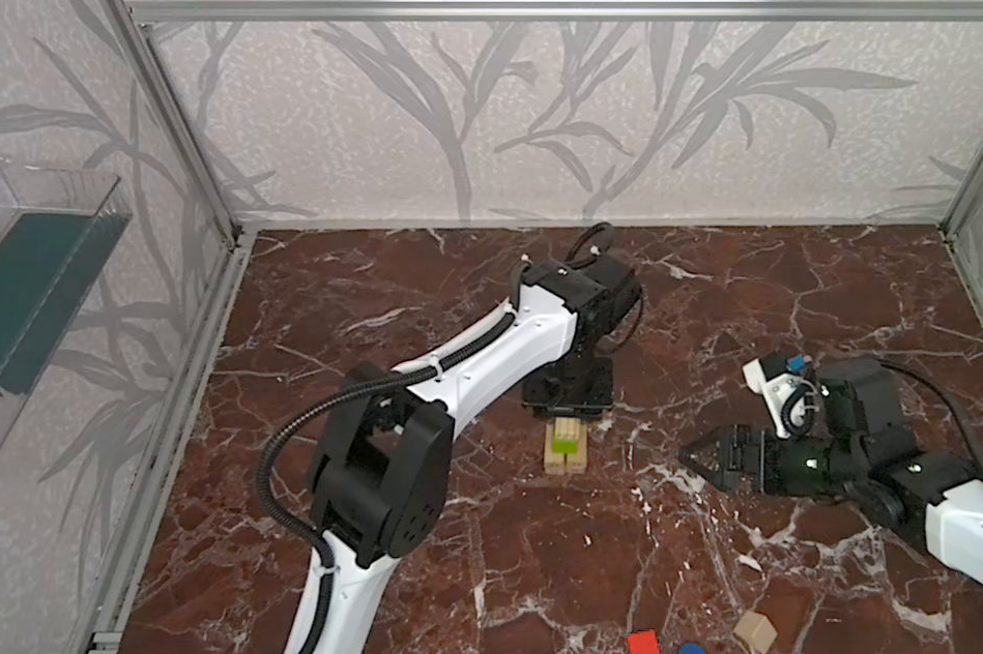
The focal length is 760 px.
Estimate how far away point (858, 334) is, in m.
1.109
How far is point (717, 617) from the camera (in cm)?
85.2
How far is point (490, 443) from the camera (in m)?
0.987
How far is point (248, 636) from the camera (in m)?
0.837
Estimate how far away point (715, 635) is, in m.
0.839
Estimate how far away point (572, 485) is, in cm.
95.5
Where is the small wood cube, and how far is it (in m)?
(757, 631), 0.826 m
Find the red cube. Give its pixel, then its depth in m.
(642, 646), 0.826 m
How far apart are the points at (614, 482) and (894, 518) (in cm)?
40.1
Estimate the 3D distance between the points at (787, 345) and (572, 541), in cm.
42.7
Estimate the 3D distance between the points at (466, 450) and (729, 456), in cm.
38.0
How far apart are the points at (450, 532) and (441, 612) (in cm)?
9.3
